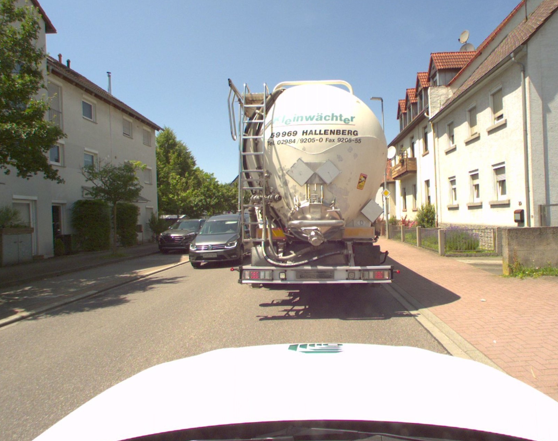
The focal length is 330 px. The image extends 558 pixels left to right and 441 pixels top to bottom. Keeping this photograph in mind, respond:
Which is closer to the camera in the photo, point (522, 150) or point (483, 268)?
point (483, 268)

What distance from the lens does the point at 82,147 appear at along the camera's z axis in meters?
18.1

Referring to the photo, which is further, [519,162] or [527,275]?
[519,162]

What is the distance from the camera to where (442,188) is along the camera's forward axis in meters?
18.0

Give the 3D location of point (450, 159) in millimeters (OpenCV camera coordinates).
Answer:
(9091, -3177, 16749)

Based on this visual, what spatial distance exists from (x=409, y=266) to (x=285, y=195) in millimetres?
5719

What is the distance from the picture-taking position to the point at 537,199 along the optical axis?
33.3 feet

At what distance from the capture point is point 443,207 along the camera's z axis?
1804cm

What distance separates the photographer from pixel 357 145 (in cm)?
519

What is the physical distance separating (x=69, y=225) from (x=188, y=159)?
33823 millimetres

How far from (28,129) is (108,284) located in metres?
3.85

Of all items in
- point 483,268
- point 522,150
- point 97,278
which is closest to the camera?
point 483,268

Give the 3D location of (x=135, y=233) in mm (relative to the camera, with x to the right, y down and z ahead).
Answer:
(-8115, 754, 20222)

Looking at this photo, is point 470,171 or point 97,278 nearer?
point 97,278

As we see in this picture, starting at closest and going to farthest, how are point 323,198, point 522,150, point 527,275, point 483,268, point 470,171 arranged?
point 323,198
point 527,275
point 483,268
point 522,150
point 470,171

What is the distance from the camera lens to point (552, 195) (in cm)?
1011

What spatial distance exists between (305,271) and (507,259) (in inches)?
197

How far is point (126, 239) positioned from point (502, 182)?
18.7m

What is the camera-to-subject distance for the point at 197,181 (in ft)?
149

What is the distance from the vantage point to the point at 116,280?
9623 millimetres

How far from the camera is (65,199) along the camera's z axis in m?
16.9

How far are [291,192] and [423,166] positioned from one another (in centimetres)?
1841

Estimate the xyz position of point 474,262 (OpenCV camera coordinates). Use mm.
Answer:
(5853, 1220, 9436)
